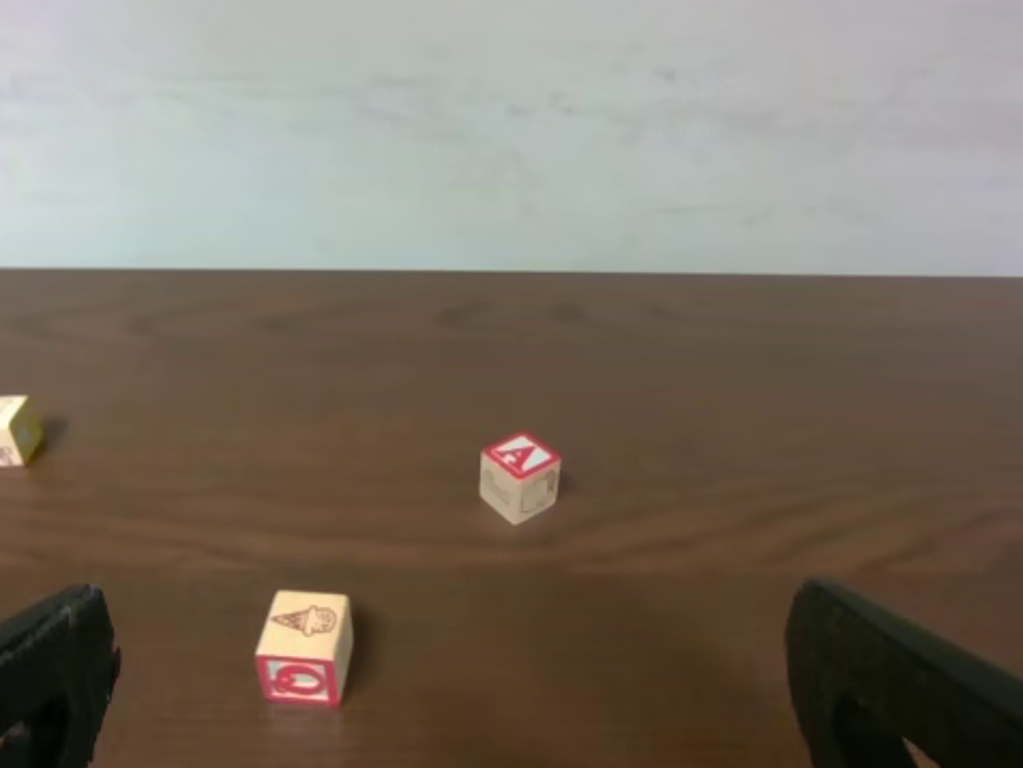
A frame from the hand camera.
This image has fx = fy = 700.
Q: What depth would a depth sensor at the camera report for the block at pixel x=305, y=640? (in centimeters)
A: 25.8 cm
Q: What's the actual width across the block at pixel x=305, y=640? (in centimeters)
A: 3.4 cm
